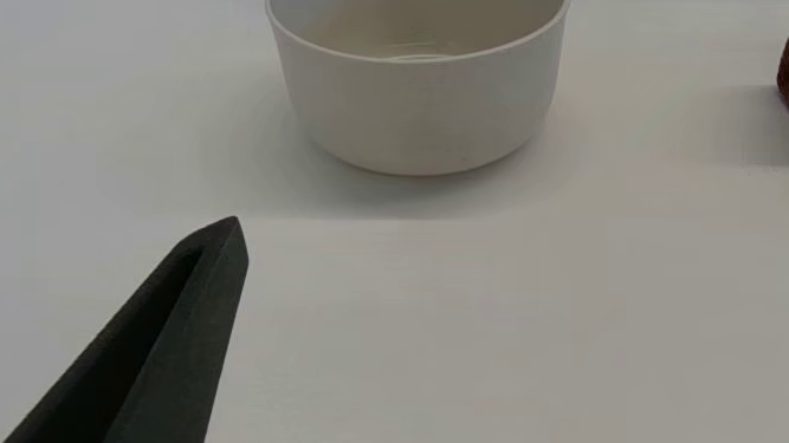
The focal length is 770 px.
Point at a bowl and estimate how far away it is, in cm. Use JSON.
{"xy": [413, 12], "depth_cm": 34.3}
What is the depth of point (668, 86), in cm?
34.6
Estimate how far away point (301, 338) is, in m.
0.24
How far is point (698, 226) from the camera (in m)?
0.28
